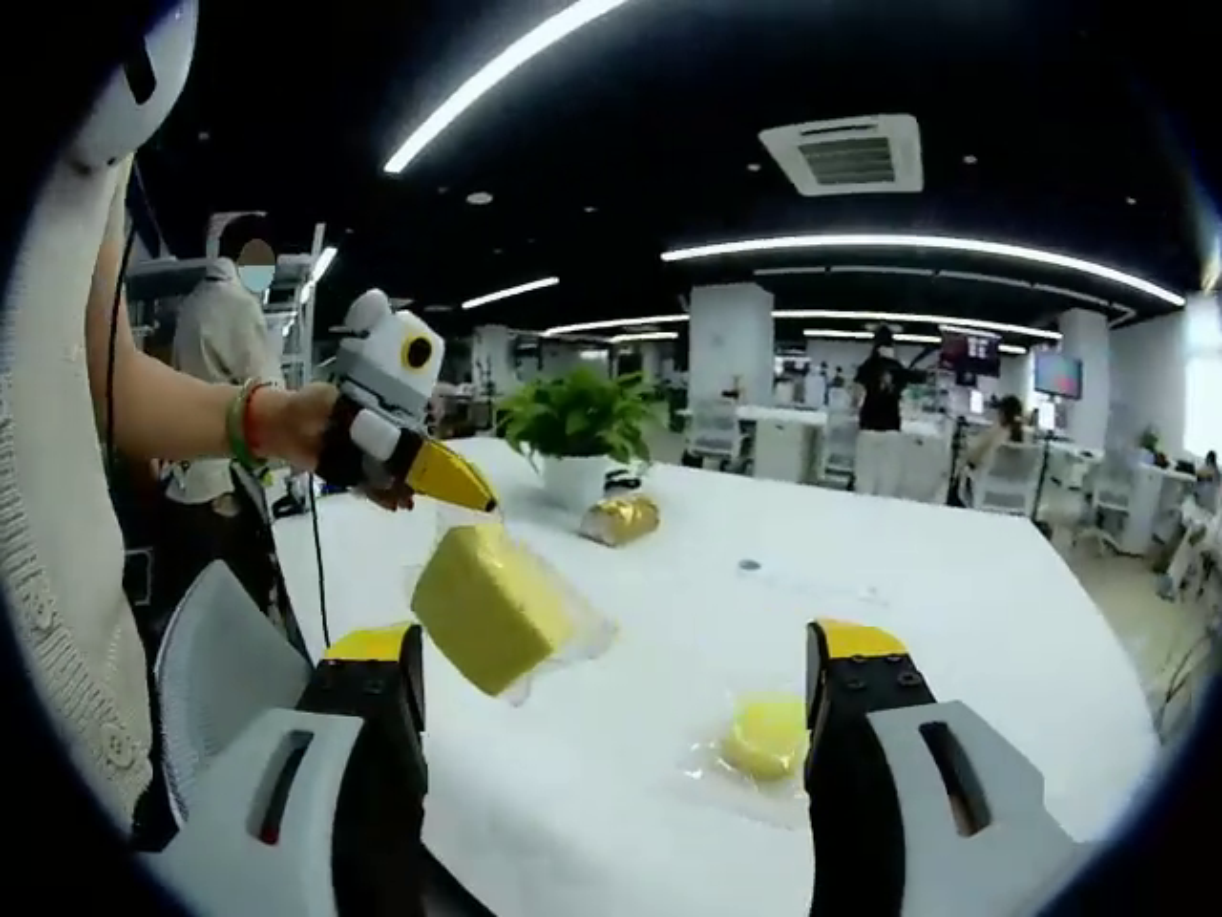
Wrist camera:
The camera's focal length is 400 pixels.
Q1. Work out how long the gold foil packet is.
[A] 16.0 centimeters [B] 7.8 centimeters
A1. [A] 16.0 centimeters

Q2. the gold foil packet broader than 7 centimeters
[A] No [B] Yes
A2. [B] Yes

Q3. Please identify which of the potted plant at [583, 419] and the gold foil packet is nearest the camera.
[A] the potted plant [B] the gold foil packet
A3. [B] the gold foil packet

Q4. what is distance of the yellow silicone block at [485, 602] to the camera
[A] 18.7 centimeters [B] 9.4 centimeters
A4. [A] 18.7 centimeters

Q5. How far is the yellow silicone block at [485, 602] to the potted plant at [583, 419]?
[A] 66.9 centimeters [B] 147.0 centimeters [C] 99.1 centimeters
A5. [A] 66.9 centimeters

